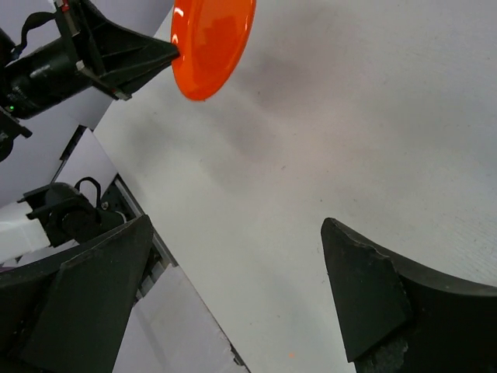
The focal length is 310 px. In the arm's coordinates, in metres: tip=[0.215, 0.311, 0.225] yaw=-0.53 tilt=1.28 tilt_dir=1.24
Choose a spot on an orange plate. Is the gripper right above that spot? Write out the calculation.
Orange plate: at (211, 29)
Going straight down, the gripper lands at: (350, 263)
Offset right in the picture ≈ -0.075 m
Offset up in the picture ≈ 0.219 m
Picture right, in the arm's axes = (cos(yaw), sin(yaw)) = (cos(-0.53), sin(-0.53)) = (0.863, -0.506)
Picture up, in the arm's axes = (-sin(yaw), cos(yaw)) = (0.506, 0.863)
Move = offset right × picture right + offset up × picture up = -0.075 × (0.863, -0.506) + 0.219 × (0.506, 0.863) = (0.046, 0.227) m
New position = tip + move = (0.215, 0.311) + (0.046, 0.227) = (0.261, 0.538) m
Distance to move = √(0.046² + 0.227²) = 0.232 m
Lined up (within 0.02 m)? 0.232 ≥ 0.02, so no
